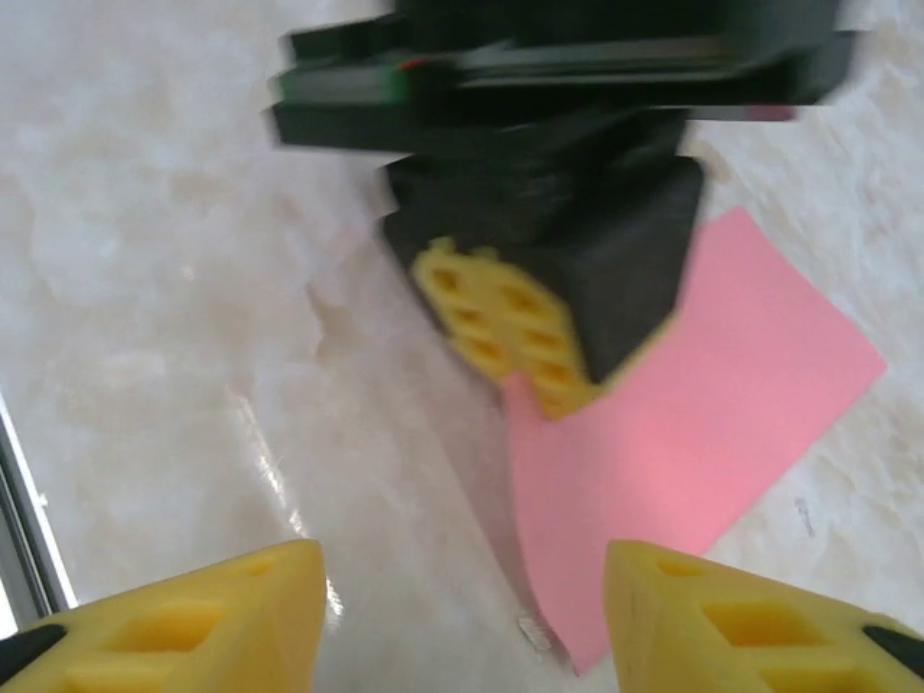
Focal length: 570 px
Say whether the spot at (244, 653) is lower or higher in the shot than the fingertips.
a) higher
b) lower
b
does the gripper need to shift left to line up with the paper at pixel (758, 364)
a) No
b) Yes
a
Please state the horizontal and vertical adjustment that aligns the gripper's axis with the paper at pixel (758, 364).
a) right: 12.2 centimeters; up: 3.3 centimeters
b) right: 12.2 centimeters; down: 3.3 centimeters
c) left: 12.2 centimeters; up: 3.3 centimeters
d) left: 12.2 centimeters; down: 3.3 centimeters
b
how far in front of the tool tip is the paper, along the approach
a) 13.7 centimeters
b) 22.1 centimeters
a
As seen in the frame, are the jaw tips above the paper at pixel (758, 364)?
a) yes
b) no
b
